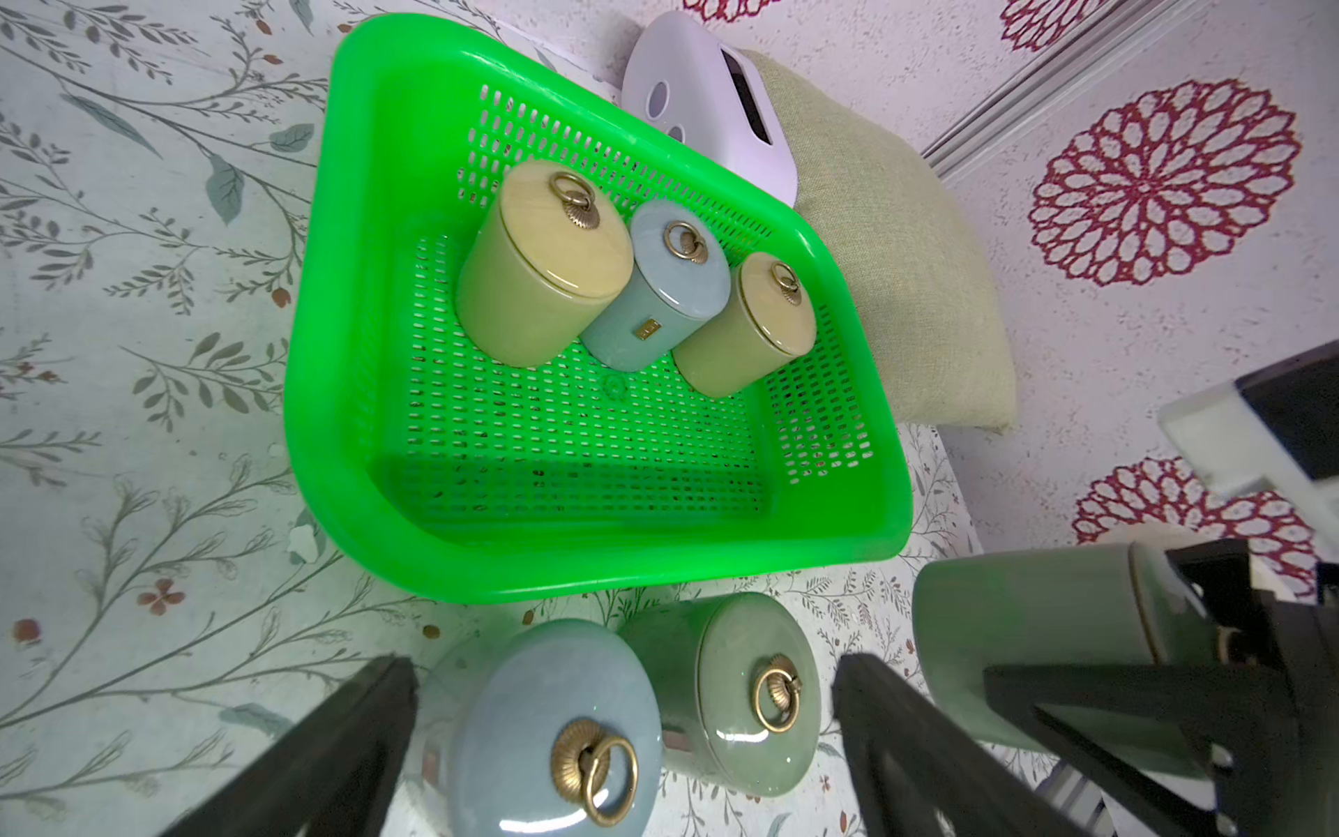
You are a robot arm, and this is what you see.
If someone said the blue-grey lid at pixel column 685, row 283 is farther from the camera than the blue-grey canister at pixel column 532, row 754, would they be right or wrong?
right
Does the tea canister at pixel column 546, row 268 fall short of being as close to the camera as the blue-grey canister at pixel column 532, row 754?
yes
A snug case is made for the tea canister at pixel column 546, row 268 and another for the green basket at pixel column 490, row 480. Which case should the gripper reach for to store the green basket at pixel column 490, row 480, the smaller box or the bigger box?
the bigger box
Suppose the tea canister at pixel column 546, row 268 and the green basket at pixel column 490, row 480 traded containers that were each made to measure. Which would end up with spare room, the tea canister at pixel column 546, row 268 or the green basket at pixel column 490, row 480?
the tea canister
